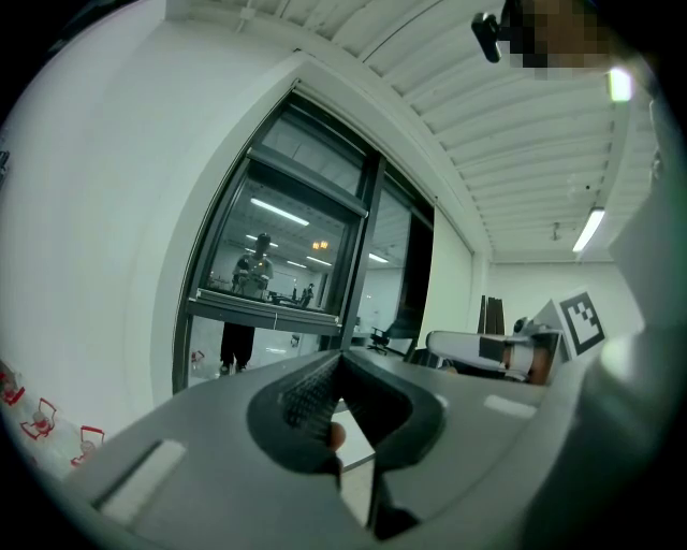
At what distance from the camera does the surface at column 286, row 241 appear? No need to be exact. About 81 centimetres.
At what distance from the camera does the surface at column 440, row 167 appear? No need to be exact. About 120 centimetres.
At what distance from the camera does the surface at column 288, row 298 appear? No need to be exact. About 81 centimetres.
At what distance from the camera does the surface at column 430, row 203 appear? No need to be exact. About 146 centimetres.
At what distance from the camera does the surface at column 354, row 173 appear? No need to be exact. About 114 centimetres.
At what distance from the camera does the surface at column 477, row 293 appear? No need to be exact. About 218 centimetres.
